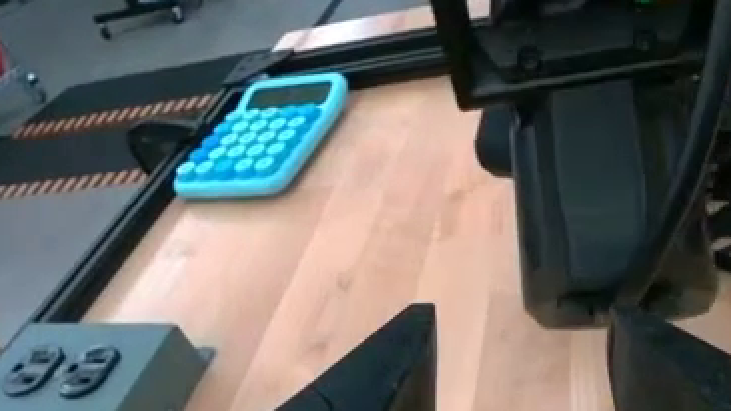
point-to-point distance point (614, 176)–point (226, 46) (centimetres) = 367
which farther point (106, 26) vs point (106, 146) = point (106, 26)
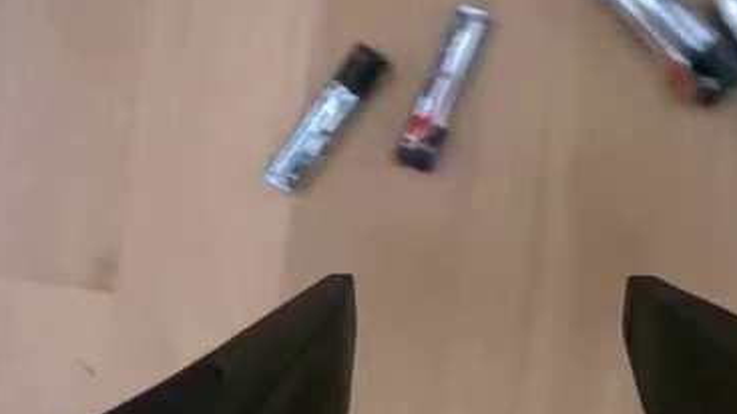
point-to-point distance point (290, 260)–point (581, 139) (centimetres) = 8
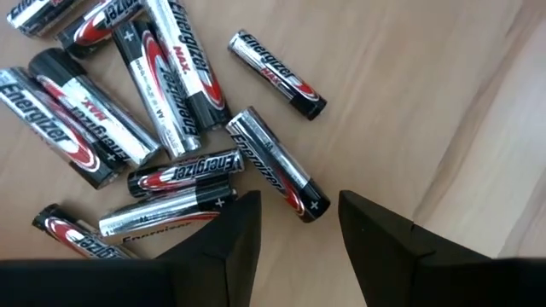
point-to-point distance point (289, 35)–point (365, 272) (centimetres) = 9
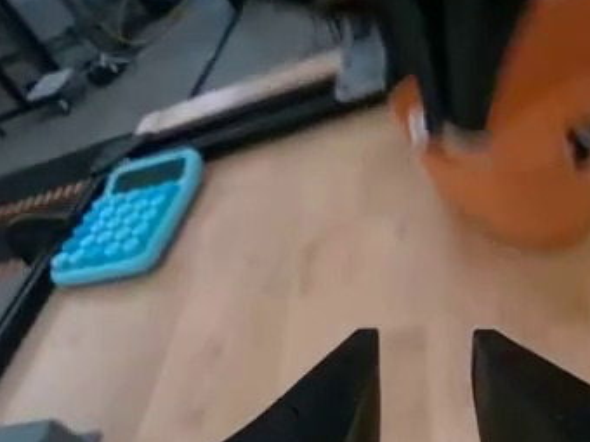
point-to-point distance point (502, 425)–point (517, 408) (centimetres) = 1
